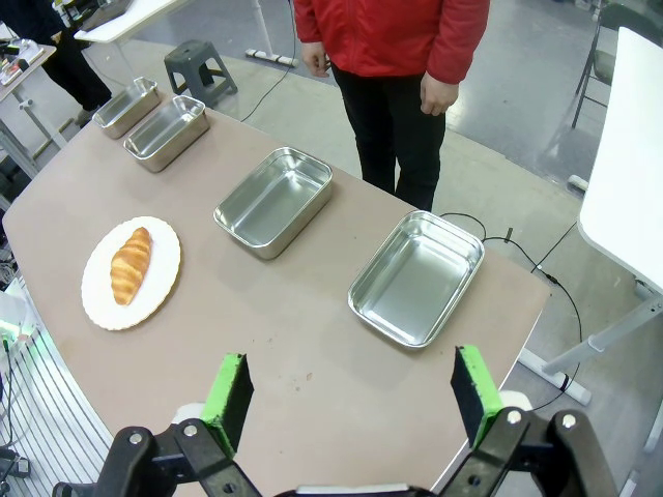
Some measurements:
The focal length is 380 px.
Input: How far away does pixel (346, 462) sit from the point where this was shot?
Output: 0.431 m
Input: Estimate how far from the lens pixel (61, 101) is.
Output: 2.779 m
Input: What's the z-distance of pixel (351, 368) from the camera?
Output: 0.492 m
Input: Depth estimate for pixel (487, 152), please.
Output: 1.796 m
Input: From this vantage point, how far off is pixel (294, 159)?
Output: 0.630 m
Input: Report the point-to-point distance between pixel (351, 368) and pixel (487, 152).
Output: 1.671 m
